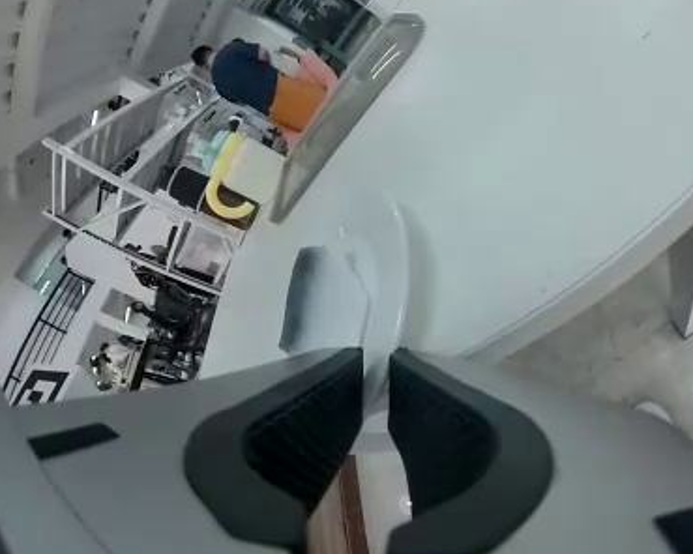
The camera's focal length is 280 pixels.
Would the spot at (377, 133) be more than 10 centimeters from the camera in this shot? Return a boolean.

True

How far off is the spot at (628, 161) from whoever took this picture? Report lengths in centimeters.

About 6.0 centimeters

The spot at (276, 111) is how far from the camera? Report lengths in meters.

About 1.839 meters

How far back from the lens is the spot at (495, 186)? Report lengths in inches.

About 4.3 inches

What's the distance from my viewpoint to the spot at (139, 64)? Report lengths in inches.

About 109.4 inches

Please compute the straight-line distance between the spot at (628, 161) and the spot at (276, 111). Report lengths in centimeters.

About 221.3 centimeters

